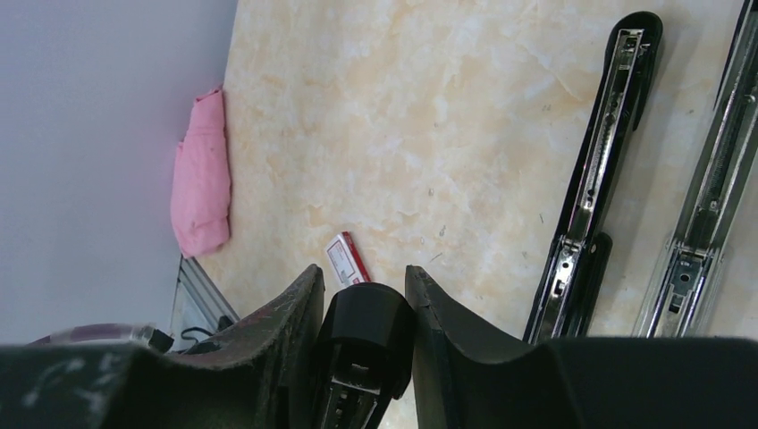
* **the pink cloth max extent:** 26 cm
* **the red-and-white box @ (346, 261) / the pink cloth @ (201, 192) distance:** 32 cm
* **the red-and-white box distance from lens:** 43 cm
